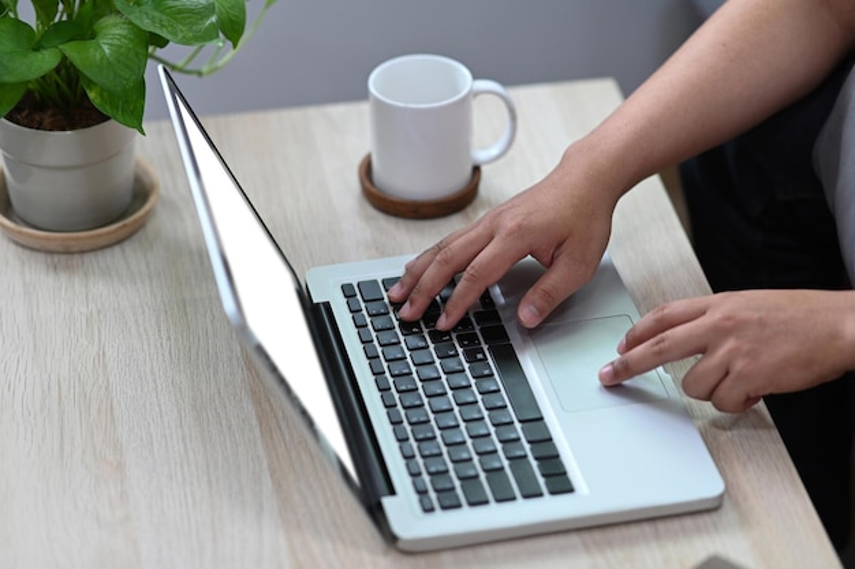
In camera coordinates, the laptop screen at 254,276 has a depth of 122.2 centimetres.
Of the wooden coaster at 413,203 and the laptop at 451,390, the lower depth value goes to the laptop.
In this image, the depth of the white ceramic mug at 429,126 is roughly 146.7 centimetres.
